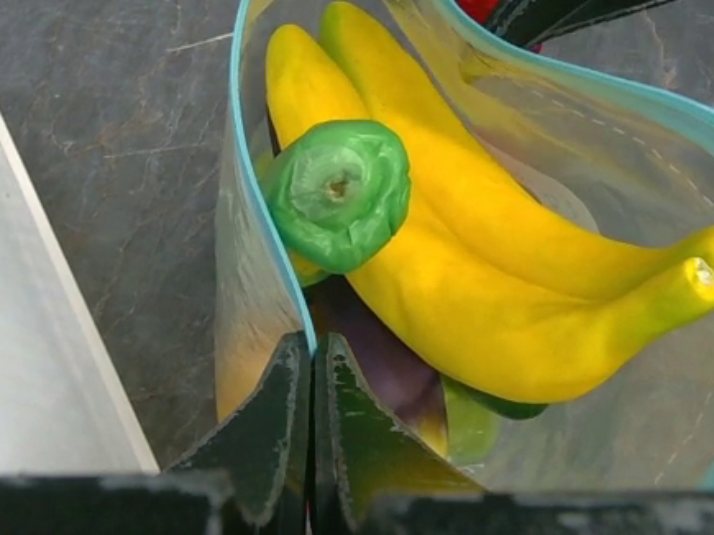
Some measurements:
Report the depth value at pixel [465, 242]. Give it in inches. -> 8.7 inches
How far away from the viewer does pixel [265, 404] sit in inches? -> 4.0 inches
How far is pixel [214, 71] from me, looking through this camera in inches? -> 17.6 inches
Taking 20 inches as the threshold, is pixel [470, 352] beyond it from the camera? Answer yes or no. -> no
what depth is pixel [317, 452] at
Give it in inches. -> 3.6 inches
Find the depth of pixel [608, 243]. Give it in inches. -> 7.9 inches
